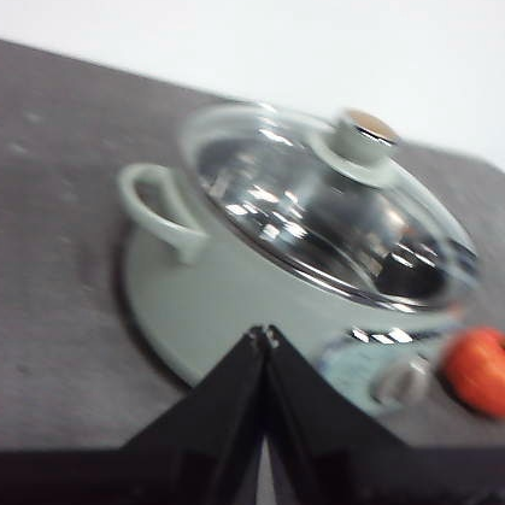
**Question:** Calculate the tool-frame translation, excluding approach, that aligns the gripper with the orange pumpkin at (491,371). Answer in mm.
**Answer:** right by 193 mm, then down by 201 mm

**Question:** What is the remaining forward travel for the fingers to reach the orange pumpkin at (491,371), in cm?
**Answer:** about 28.0 cm

